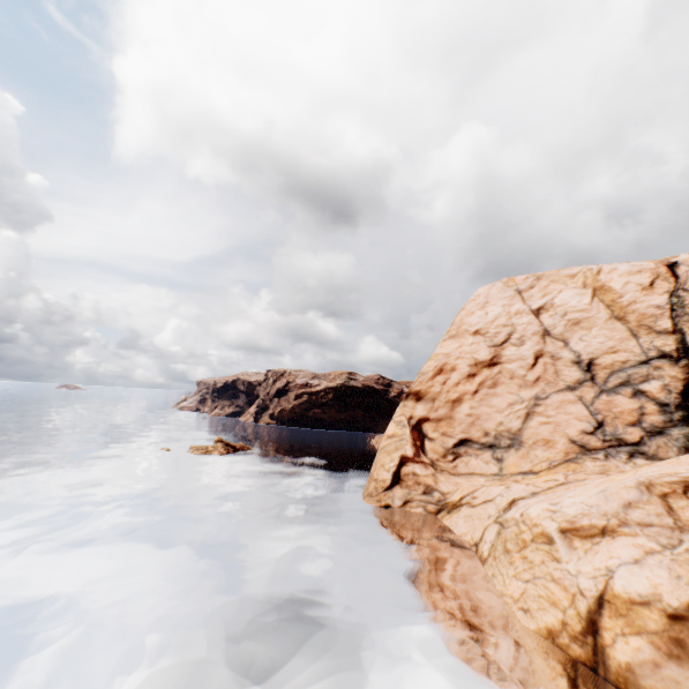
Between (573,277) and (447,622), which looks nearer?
(447,622)

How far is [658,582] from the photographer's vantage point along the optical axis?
1458 centimetres

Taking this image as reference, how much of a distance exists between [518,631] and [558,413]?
2535 cm

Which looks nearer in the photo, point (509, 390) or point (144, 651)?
point (144, 651)

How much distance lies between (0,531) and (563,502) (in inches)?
1365

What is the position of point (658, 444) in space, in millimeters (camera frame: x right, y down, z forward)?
(26738, 8654, 31766)

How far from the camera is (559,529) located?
62.9 ft

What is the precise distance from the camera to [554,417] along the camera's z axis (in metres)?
37.3

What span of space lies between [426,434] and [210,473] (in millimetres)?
25467

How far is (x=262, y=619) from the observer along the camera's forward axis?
1643cm

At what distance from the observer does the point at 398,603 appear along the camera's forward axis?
60.6 feet

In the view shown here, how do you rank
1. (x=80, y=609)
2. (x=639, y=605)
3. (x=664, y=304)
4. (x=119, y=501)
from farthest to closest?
(x=664, y=304) → (x=119, y=501) → (x=80, y=609) → (x=639, y=605)

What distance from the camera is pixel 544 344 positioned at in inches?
1691

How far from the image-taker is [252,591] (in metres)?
18.6

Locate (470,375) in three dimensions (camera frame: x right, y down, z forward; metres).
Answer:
(15.36, 3.95, 45.37)

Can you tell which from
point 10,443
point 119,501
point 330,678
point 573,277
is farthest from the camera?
point 10,443

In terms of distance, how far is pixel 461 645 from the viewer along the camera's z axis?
15.6 meters

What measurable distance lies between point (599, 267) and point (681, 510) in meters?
31.8

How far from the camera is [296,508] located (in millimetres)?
31963

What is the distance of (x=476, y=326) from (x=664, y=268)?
63.5ft

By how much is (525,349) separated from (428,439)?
1562cm

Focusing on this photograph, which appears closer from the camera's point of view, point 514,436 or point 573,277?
point 514,436

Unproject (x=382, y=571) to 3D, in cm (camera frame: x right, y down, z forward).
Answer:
(223, 1346, 2162)
